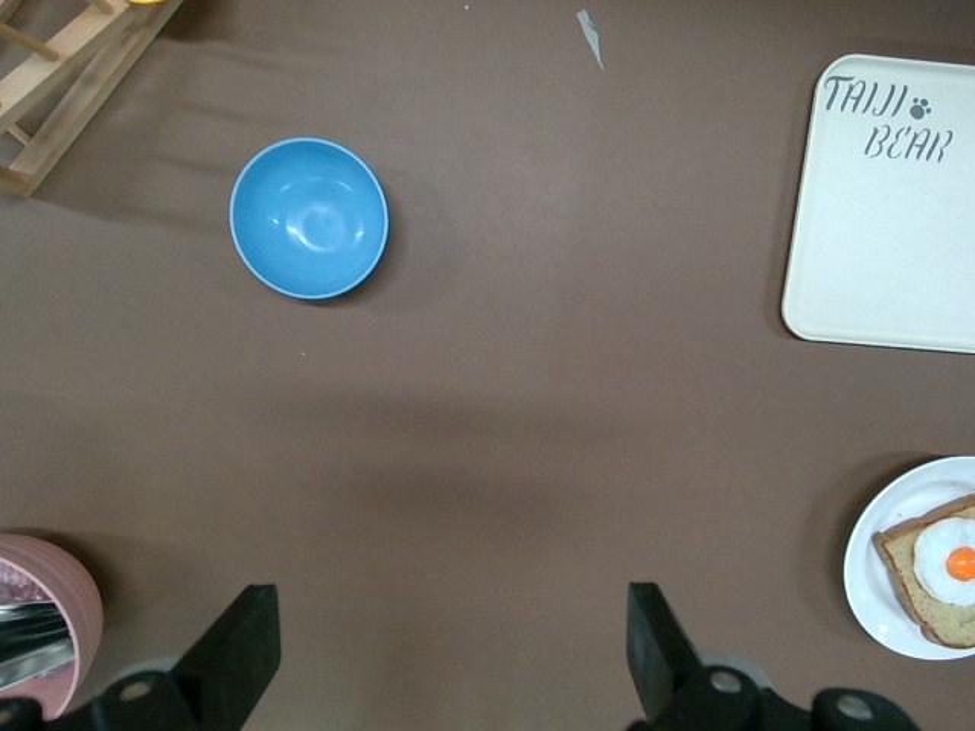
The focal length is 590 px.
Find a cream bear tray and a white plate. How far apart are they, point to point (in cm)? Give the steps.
Cream bear tray: at (881, 259), depth ≈ 57.4 cm
White plate: at (942, 480), depth ≈ 59.3 cm
Offset in the image plane ≈ 23.3 cm
Depth offset = 59.3 - 57.4 = 1.9 cm
Total distance = √(offset in the image plane² + depth offset²) = √(23.3² + 1.9²) = 23.4 cm
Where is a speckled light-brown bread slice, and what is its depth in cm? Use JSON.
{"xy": [946, 625], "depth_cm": 57.6}
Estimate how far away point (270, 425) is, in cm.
58.0
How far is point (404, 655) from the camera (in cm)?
62.1
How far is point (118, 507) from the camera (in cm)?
58.8
